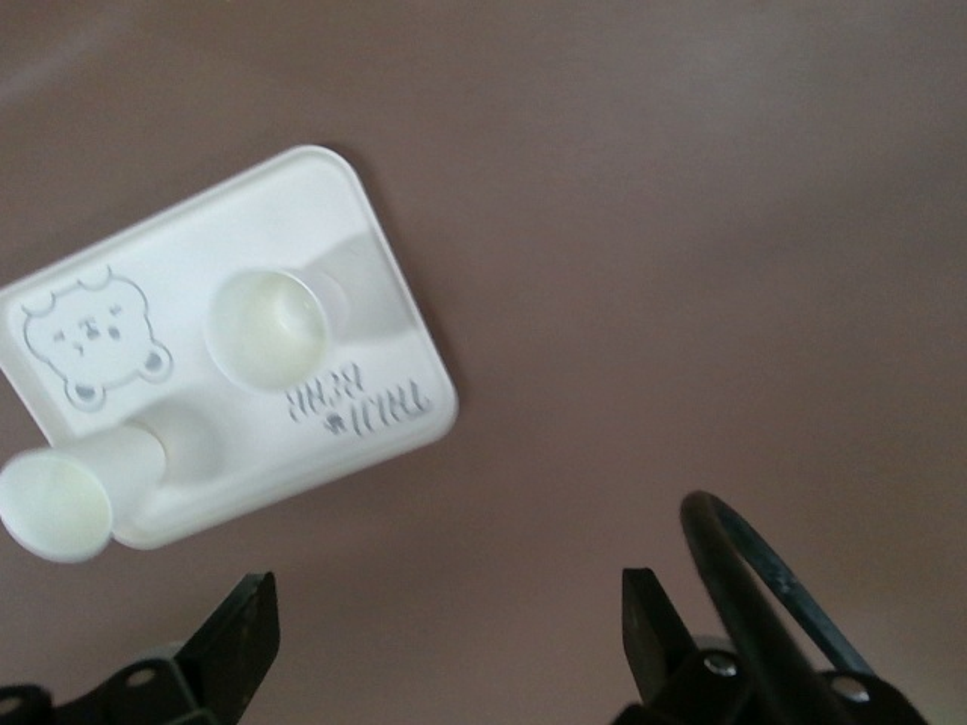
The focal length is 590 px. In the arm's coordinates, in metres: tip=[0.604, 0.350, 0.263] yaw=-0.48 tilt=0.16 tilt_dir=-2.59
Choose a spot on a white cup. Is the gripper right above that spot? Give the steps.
White cup: pixel (65, 497)
Spot straight below the gripper: (498, 353)
Offset right in the picture ≈ -0.274 m
Offset up in the picture ≈ -0.074 m
Picture right, in the arm's axes = (cos(yaw), sin(yaw)) = (cos(-0.48), sin(-0.48)) = (0.887, -0.462)
Picture up, in the arm's axes = (-sin(yaw), cos(yaw)) = (0.462, 0.887)
Move = offset right × picture right + offset up × picture up = -0.274 × (0.887, -0.462) + (-0.074) × (0.462, 0.887) = (-0.277, 0.061) m
Goal = tip + move = (0.604, 0.350) + (-0.277, 0.061) = (0.327, 0.411) m
Length of the move = √((-0.277)² + 0.061²) = 0.284 m
Lined up (within 0.02 m)? 0.284 ≥ 0.02, so no
